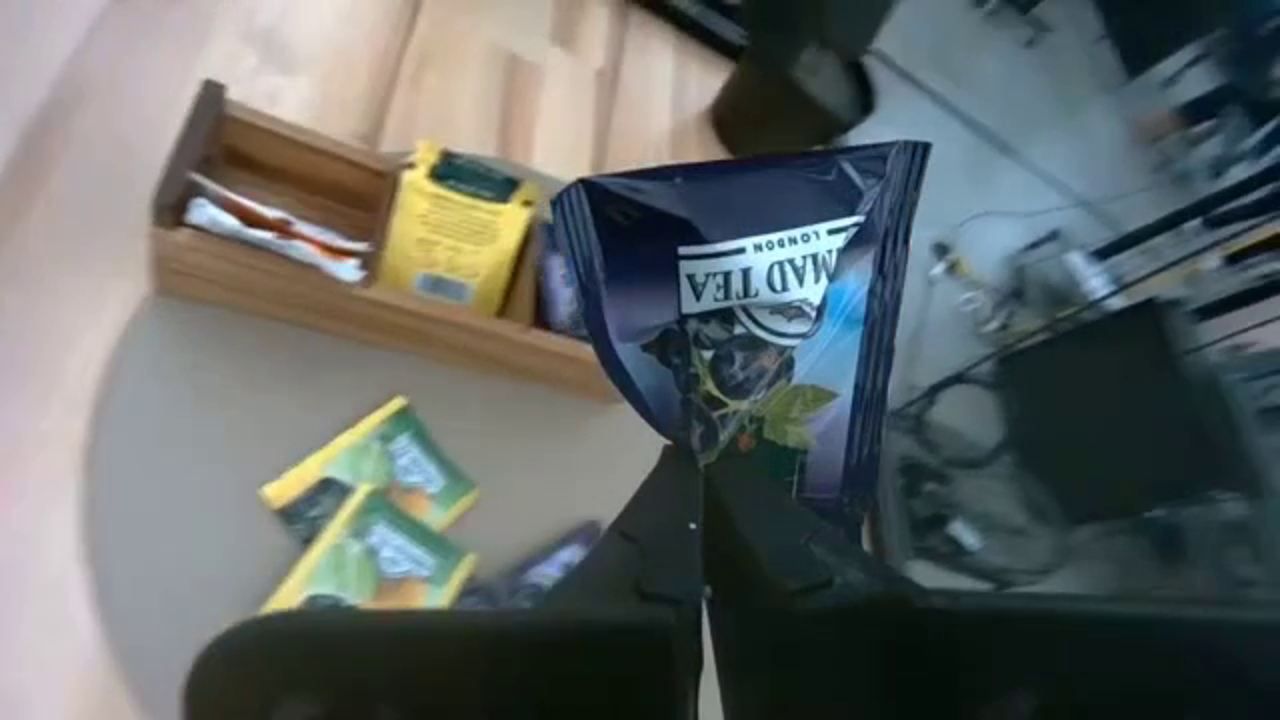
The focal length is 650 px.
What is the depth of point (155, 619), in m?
0.247
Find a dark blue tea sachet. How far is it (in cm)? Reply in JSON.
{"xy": [735, 257], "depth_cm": 10.3}
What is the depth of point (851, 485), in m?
0.110
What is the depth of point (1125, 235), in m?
3.269
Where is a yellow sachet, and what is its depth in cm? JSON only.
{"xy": [465, 207], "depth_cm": 33.1}
